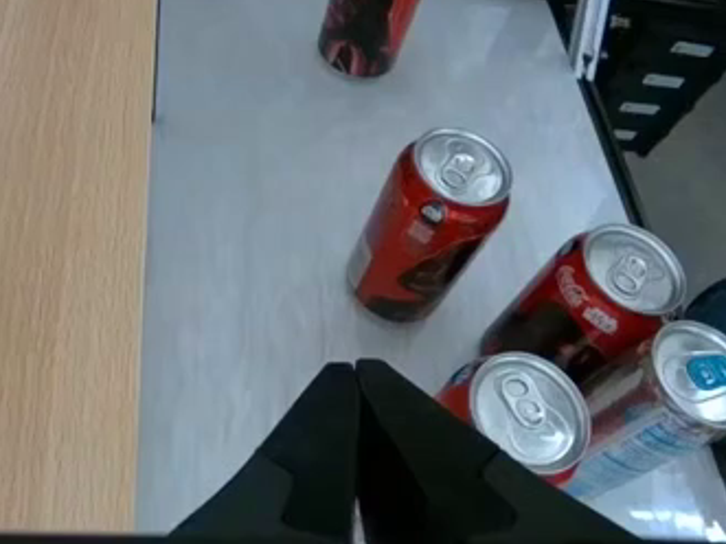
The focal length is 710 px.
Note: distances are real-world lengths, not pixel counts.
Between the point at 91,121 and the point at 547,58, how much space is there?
479 mm

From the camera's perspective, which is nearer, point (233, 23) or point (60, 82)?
point (60, 82)

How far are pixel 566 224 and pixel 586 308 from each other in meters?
0.198

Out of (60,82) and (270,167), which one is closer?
(60,82)

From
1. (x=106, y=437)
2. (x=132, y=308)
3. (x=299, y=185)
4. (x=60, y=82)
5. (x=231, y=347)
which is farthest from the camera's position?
(x=299, y=185)

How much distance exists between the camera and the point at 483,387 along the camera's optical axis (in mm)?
312

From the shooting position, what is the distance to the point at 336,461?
7.1cm

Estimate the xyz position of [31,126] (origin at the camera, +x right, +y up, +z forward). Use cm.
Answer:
(-13.9, 6.1, 28.3)

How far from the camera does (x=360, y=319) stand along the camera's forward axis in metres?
0.457

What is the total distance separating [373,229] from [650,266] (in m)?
0.145

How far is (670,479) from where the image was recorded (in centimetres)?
46.3

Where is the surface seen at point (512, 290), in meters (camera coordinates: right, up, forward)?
(0.101, -0.013, 0.505)

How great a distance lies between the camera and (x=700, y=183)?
188.5cm

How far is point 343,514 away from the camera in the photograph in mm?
62

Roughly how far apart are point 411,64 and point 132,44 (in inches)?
12.71

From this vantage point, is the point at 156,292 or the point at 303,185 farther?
the point at 303,185

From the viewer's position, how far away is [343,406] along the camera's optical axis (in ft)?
0.284

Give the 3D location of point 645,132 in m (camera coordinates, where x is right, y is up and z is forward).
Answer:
(0.330, 0.165, 0.878)

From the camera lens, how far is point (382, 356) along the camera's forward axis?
44.8 cm

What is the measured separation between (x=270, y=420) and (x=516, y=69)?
15.71 inches

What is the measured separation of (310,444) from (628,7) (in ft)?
2.515

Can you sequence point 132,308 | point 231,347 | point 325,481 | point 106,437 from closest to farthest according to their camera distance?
1. point 325,481
2. point 106,437
3. point 132,308
4. point 231,347

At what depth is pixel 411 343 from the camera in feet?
1.504
